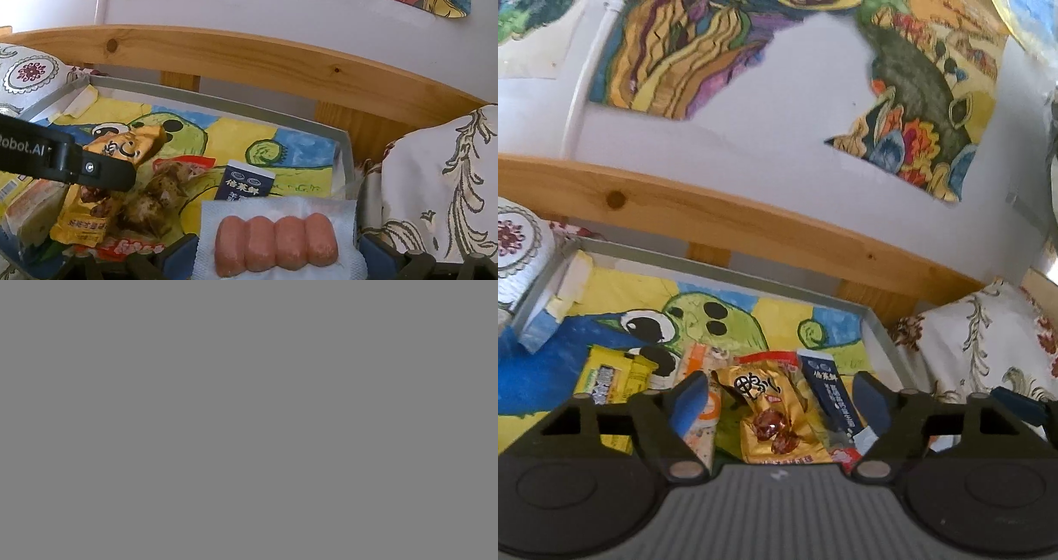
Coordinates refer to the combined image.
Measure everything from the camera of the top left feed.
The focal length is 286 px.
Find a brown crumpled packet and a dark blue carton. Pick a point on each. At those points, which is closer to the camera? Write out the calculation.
Brown crumpled packet: at (156, 204), depth: about 17.9 cm
Dark blue carton: at (247, 185), depth: about 24.2 cm
Depths: 17.9 < 24.2
Closer to the camera: brown crumpled packet
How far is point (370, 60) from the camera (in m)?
0.277
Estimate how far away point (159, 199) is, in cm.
18.5
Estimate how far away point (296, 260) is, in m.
0.119
